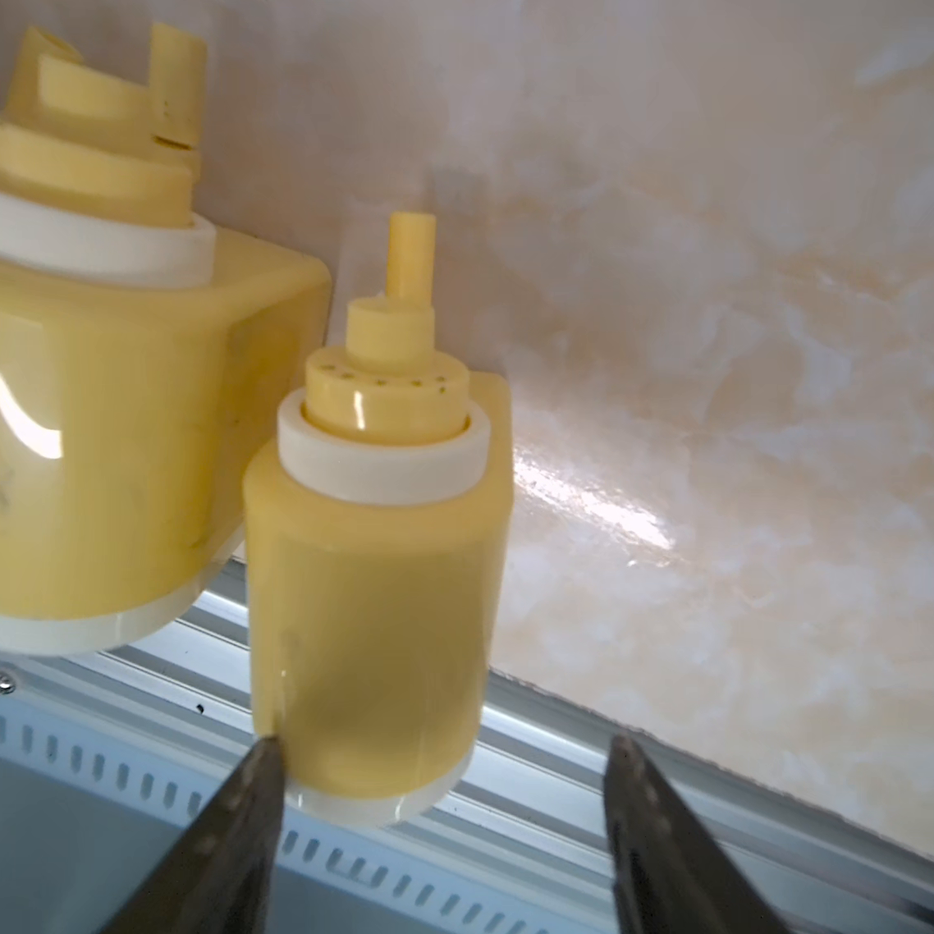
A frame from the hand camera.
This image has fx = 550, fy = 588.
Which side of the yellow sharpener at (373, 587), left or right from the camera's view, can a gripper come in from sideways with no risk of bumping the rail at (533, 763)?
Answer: left
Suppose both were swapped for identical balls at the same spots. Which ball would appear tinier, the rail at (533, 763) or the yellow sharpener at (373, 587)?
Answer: the rail
